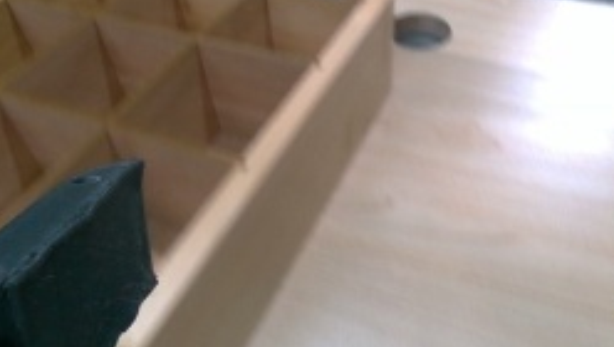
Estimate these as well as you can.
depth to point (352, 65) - 26.5 centimetres
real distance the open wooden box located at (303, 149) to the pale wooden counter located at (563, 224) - 13.9 centimetres
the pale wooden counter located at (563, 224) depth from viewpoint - 26.6 centimetres
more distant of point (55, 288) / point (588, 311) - point (588, 311)
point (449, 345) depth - 23.2 centimetres
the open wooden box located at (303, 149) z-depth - 23.7 centimetres
